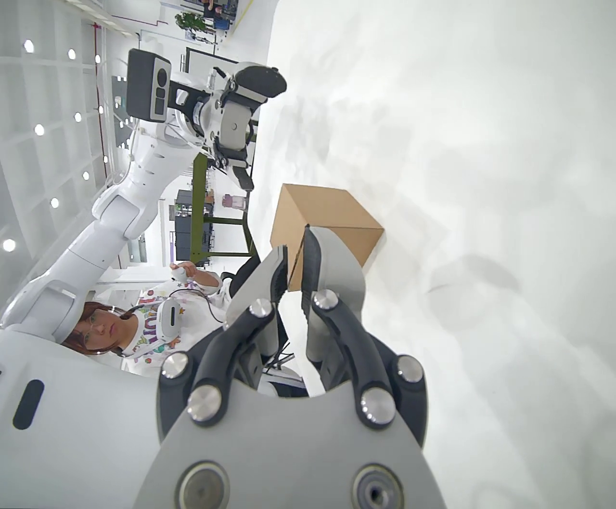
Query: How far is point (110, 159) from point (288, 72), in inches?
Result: 308.9 inches
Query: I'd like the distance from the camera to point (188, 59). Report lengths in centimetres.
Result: 141.7 centimetres
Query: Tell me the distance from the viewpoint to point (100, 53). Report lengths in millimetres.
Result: 5045 millimetres
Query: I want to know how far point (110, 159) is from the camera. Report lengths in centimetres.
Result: 599.5 centimetres
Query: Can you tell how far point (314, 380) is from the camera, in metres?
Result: 0.364 metres
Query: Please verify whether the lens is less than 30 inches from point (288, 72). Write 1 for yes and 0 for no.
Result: 1
